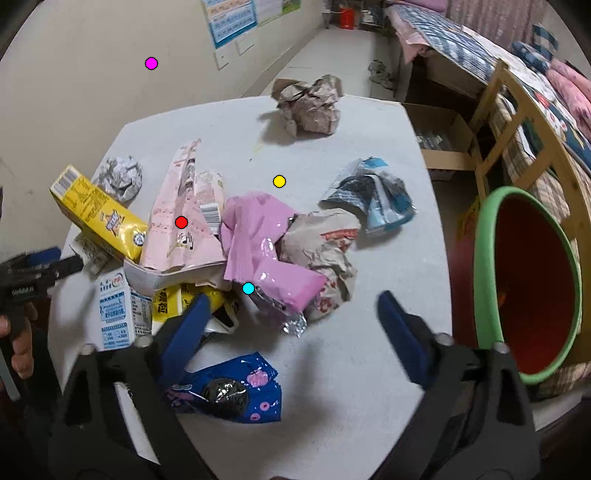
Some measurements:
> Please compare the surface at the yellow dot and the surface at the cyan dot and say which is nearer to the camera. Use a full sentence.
Of the surface at the yellow dot and the surface at the cyan dot, the shallower in depth is the surface at the cyan dot.
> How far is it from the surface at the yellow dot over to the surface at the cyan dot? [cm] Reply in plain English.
Straight-line distance, the surface at the yellow dot to the surface at the cyan dot: 15.7 centimetres.
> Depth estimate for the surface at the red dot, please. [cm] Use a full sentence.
The scene depth at the surface at the red dot is 13.0 centimetres.
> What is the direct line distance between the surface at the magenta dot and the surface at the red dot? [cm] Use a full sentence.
Taking depth into account, the surface at the magenta dot and the surface at the red dot are 66.4 centimetres apart.
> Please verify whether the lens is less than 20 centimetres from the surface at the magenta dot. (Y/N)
N
